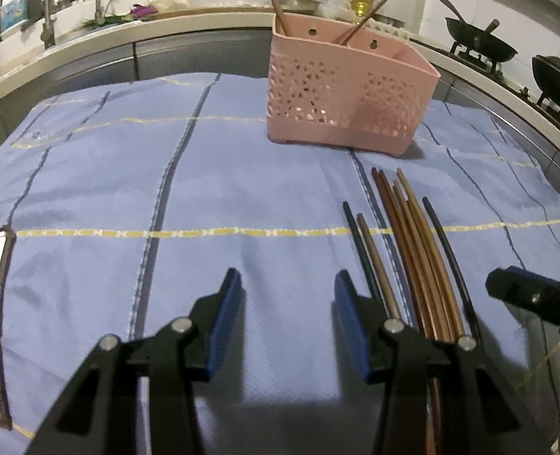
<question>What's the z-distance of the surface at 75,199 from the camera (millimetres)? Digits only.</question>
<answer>157</answer>
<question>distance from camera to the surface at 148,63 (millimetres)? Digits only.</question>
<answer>440</answer>
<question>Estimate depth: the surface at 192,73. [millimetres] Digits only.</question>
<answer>354</answer>
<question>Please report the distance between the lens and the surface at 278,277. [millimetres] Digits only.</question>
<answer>147</answer>
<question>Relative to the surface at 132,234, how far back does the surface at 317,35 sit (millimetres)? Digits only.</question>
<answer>70</answer>
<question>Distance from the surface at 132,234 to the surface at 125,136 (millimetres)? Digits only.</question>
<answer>132</answer>
